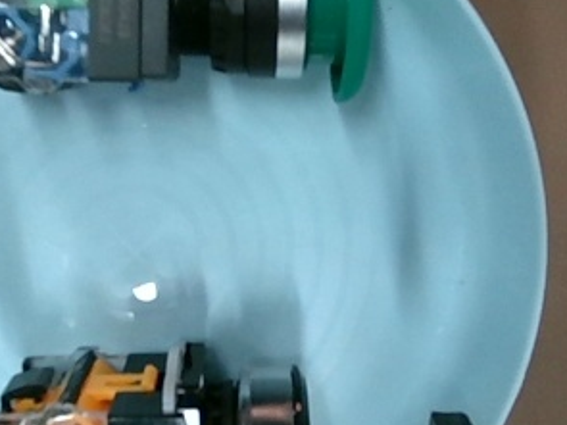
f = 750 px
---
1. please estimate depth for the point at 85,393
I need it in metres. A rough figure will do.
roughly 0.16m
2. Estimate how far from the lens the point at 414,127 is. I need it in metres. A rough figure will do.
roughly 0.17m
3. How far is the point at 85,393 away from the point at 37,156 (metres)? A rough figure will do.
roughly 0.05m
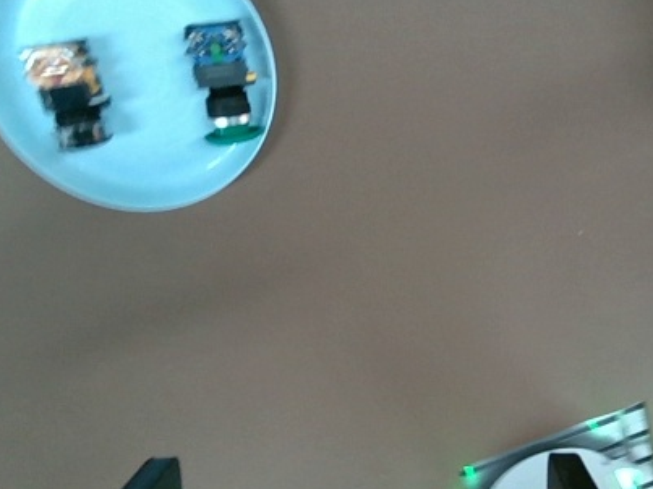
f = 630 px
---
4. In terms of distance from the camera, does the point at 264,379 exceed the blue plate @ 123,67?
yes
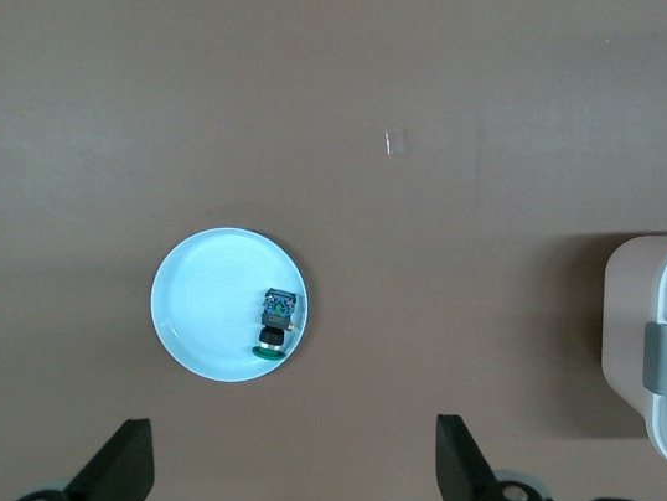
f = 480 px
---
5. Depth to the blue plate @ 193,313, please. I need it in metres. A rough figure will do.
roughly 0.58m
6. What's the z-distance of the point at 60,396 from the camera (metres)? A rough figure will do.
roughly 0.60m
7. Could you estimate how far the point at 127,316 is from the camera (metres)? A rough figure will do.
roughly 0.58m
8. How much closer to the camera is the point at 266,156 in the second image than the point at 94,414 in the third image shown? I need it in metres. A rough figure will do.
0.13m
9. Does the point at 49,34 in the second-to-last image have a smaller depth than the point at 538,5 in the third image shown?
yes
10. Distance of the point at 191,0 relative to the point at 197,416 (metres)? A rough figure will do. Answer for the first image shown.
roughly 0.08m
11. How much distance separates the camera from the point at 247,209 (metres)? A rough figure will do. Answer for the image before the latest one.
roughly 0.49m
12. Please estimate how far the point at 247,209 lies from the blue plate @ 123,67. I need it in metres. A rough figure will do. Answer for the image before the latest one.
roughly 0.13m
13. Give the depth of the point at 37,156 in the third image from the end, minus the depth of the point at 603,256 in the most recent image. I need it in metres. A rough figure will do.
-0.40m
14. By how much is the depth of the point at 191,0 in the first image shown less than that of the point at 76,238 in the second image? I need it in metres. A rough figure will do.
0.35m
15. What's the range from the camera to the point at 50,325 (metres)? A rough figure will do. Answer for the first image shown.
roughly 0.18m
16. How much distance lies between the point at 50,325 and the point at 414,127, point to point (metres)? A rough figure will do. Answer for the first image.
roughly 0.10m
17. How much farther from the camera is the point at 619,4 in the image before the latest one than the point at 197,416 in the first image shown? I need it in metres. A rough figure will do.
0.27m
